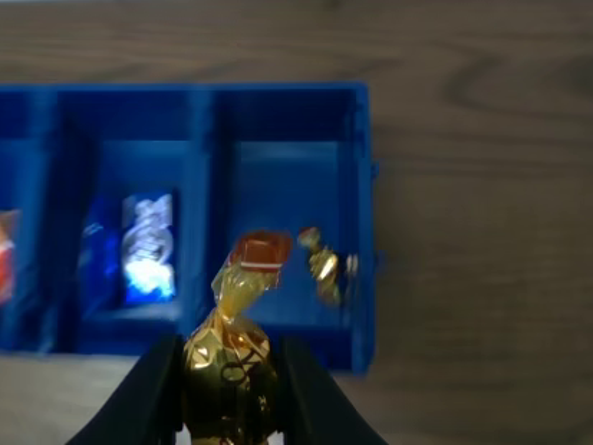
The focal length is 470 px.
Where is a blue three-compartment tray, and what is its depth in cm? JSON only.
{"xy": [256, 150], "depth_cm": 35.8}
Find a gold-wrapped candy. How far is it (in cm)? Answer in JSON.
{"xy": [230, 382], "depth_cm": 8.2}
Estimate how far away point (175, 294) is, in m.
0.318
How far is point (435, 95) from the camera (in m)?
0.362
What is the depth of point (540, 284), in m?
0.321
